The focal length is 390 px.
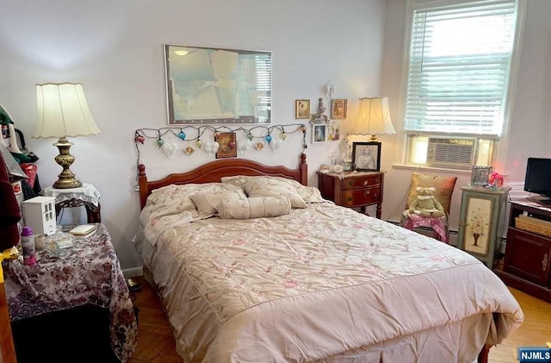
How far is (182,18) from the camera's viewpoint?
123 inches

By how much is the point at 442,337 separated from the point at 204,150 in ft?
7.65

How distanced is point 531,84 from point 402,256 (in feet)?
8.10

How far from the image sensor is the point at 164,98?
3.17 metres

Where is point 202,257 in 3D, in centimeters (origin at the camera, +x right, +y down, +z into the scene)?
(-40, 41, 210)

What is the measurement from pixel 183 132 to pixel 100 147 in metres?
0.67

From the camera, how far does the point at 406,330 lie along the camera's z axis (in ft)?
5.74

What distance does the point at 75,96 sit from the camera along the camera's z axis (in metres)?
2.49

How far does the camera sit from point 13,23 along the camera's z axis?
2.61 metres

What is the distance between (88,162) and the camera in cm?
296

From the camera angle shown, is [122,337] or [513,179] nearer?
[122,337]

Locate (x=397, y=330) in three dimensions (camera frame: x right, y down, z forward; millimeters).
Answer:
(546, 667, 1729)

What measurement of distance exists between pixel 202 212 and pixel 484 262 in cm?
254

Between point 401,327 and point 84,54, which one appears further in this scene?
point 84,54

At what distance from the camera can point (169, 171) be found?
10.8ft

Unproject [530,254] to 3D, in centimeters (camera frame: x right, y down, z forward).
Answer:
(202, 58, 306)

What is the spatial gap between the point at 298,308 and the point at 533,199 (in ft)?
8.67

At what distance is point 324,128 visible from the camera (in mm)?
3977

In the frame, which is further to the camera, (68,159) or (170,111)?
(170,111)

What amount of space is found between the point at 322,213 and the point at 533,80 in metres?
2.29

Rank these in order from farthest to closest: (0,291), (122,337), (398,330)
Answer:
1. (122,337)
2. (398,330)
3. (0,291)

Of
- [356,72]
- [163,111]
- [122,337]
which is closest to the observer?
[122,337]

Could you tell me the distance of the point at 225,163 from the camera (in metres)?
3.48
